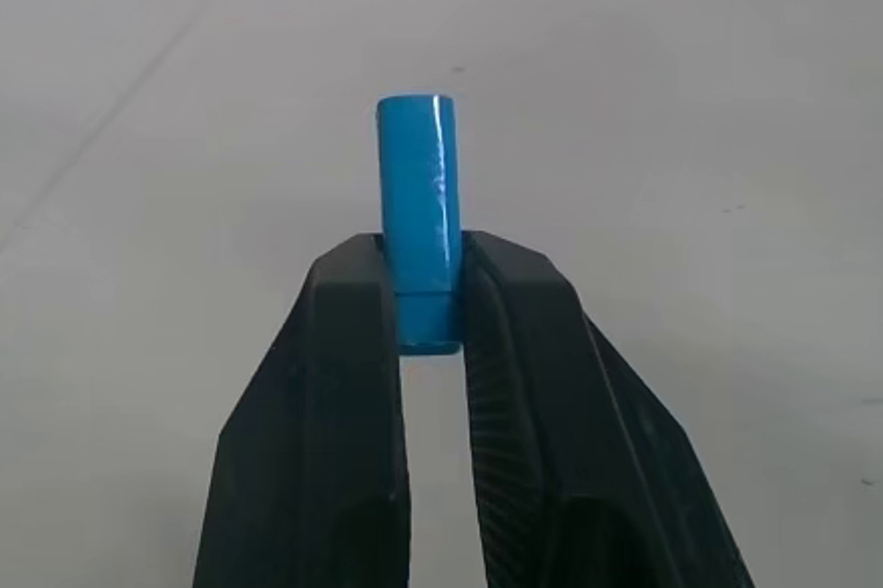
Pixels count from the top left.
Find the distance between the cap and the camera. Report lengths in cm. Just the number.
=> 9.7
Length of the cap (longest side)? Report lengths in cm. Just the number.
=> 3.2
